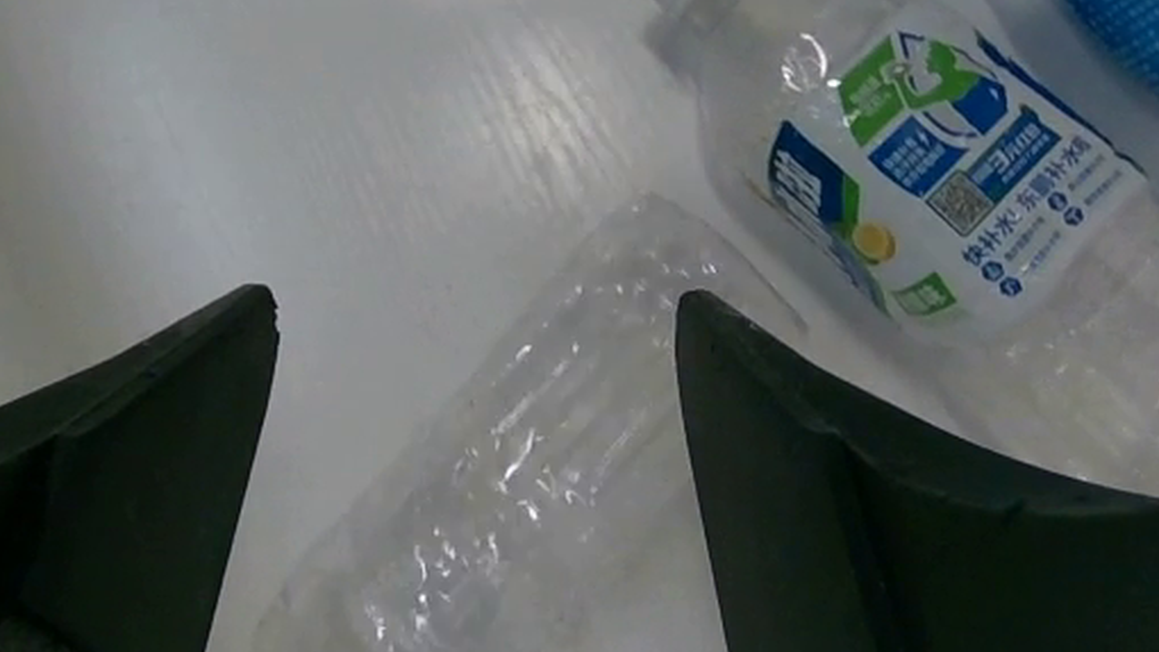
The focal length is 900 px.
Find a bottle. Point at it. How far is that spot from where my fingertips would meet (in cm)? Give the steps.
Where the fingertips would meet: pixel (471, 308), depth ≈ 14.9 cm
Bottle: pixel (944, 178), depth ≈ 21.0 cm
Ahead = object depth − fingertip depth = 21.0 − 14.9 = 6.1 cm
Right of the fingertips ≈ 10.9 cm
Down from the fingertips ≈ -2.3 cm
Distance = √(ahead² + right² + down²) = √(6.1² + 10.9² + (-2.3)²) = 12.7 cm
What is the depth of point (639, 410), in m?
0.271
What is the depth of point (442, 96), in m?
0.290
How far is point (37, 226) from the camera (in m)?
0.297
